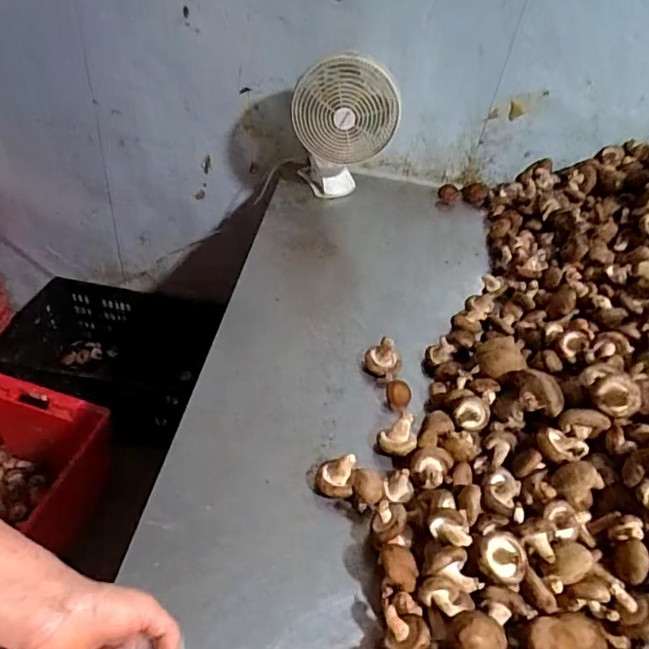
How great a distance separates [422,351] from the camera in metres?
0.908

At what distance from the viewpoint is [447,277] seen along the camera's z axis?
3.393ft

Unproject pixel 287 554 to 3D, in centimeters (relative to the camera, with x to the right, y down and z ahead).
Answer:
(-4.4, 27.6, 64.8)

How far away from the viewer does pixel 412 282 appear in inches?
40.29

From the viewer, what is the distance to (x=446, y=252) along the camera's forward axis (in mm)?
1077

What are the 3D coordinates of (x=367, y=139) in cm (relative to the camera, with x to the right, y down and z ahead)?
(8.4, -36.3, 106.3)

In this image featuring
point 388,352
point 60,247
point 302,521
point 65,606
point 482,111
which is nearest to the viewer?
point 65,606

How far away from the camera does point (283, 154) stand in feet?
4.323

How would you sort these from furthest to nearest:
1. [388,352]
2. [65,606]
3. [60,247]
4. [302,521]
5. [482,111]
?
[60,247]
[482,111]
[388,352]
[302,521]
[65,606]

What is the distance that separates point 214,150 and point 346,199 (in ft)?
1.276

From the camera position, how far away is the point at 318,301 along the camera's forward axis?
97.3cm

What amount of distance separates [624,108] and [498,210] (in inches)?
12.13

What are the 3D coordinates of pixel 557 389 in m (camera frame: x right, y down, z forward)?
(0.307, 0.085, 0.718)

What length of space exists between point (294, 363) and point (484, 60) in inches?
32.10

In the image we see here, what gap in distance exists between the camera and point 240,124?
4.165ft

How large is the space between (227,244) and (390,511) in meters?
0.947

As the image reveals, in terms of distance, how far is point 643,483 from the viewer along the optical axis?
641mm

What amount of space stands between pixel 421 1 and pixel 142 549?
42.06 inches

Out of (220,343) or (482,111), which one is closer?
(220,343)

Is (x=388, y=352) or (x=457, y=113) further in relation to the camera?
(x=457, y=113)

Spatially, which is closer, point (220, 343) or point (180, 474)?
point (180, 474)

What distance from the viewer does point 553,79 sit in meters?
1.103

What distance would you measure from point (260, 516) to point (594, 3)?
3.551 ft
